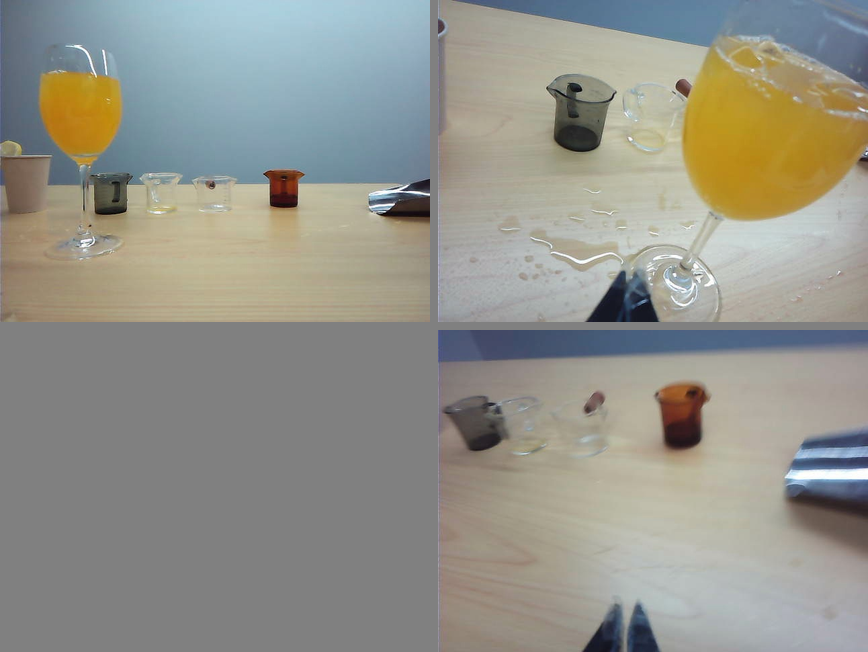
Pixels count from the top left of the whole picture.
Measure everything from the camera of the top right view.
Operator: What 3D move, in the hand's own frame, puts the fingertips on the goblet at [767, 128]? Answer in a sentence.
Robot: Seen from the gripper's frame, the fingertips reach the goblet at [767, 128] by moving 4.6 centimetres right, 3.9 centimetres up and 3.3 centimetres forward.
